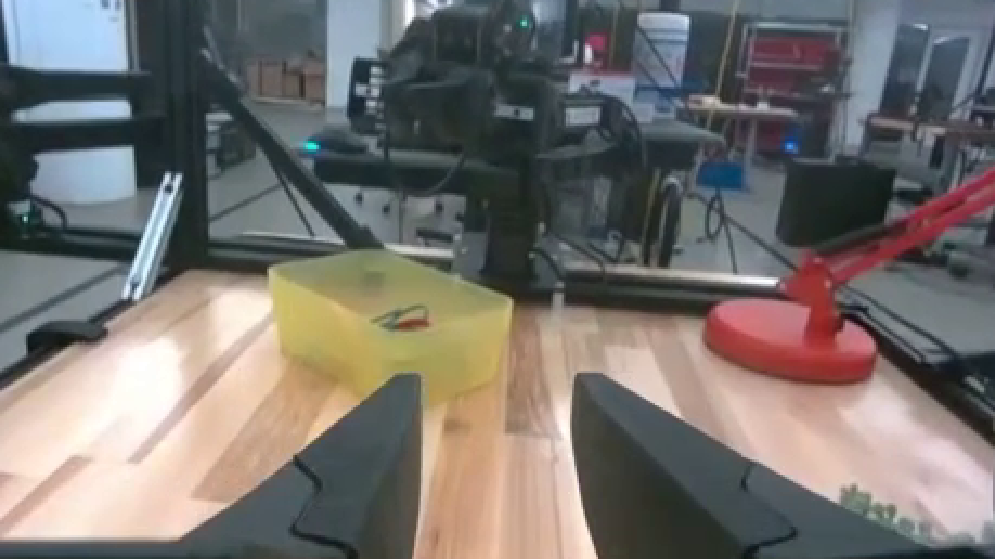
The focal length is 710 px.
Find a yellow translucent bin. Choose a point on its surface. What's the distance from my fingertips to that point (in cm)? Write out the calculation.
Where the fingertips would meet: at (501, 399), depth ~ 10.9 cm
Yellow translucent bin: at (358, 282), depth ~ 66.9 cm
Ahead = object depth - fingertip depth = 66.9 - 10.9 = 56.0 cm
Right of the fingertips ~ -8.1 cm
Down from the fingertips ~ -1.6 cm
Straight-line distance = sqrt(ahead**2 + right**2 + down**2) = sqrt(56.0**2 + (-8.1)**2 + (-1.6)**2) = 56.6 cm
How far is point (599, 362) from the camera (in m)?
0.618
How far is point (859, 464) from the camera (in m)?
0.480
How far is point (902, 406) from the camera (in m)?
0.573
